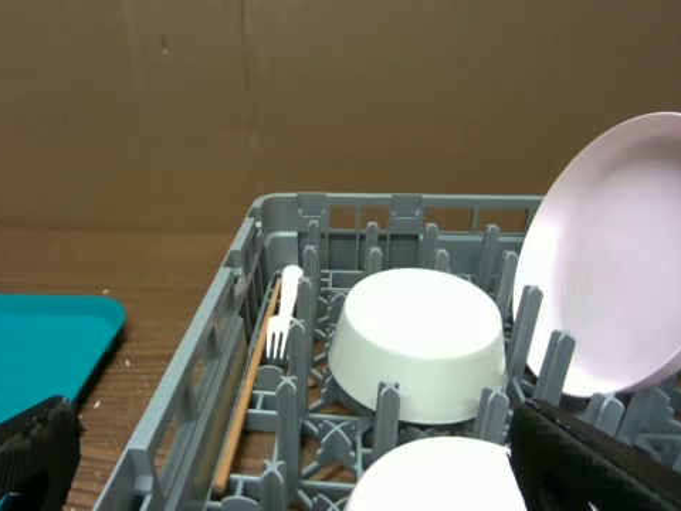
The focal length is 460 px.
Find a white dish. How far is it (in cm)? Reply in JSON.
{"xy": [419, 331], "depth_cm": 27.3}
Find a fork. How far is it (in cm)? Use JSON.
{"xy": [274, 352], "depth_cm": 35.6}
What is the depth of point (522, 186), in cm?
57.6
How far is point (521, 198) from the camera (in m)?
0.442
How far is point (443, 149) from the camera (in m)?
0.569
